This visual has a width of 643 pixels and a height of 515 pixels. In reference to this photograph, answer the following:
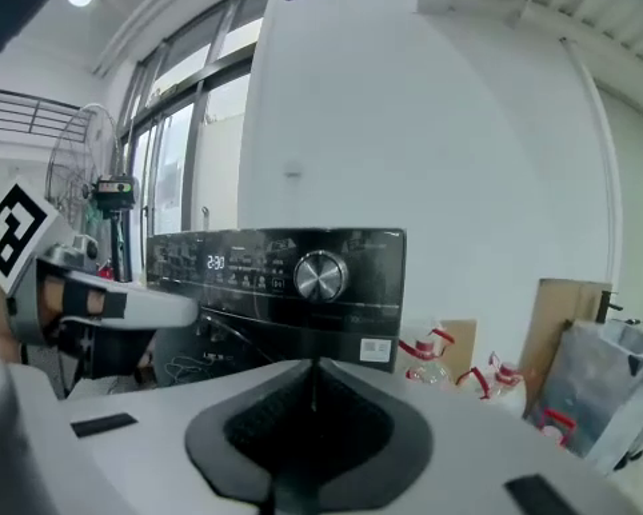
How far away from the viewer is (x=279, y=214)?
3.769ft

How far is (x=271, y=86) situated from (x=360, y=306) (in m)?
1.525

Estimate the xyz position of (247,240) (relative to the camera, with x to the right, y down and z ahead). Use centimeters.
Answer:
(-11.3, -2.6, 29.8)

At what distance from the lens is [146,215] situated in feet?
6.746

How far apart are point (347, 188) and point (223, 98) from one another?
182.1 cm

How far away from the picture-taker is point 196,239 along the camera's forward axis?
1.111 ft

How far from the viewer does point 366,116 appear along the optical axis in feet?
3.118

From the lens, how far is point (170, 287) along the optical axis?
0.387 meters

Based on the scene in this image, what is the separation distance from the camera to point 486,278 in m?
0.831

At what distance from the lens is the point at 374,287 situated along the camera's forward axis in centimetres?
25.3

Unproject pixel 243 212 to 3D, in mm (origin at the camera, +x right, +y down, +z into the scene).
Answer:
(-491, -284, 1215)

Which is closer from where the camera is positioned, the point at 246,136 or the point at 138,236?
the point at 246,136

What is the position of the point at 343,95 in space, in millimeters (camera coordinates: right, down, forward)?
(125, -919, 973)

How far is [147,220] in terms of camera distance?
6.726ft

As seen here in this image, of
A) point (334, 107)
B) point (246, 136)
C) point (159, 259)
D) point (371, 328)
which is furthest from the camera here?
point (246, 136)

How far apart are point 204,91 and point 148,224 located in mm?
1696

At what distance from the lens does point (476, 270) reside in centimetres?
84.5

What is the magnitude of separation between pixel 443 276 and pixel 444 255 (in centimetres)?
10.4

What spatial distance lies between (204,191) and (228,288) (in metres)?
1.864

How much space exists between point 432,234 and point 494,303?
48.2 centimetres

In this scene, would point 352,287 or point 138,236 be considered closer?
point 352,287

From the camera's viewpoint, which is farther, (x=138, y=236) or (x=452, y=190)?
(x=138, y=236)

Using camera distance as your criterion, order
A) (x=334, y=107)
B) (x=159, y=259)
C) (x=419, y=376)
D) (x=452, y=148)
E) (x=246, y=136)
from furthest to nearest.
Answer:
(x=246, y=136) > (x=334, y=107) > (x=452, y=148) > (x=419, y=376) > (x=159, y=259)
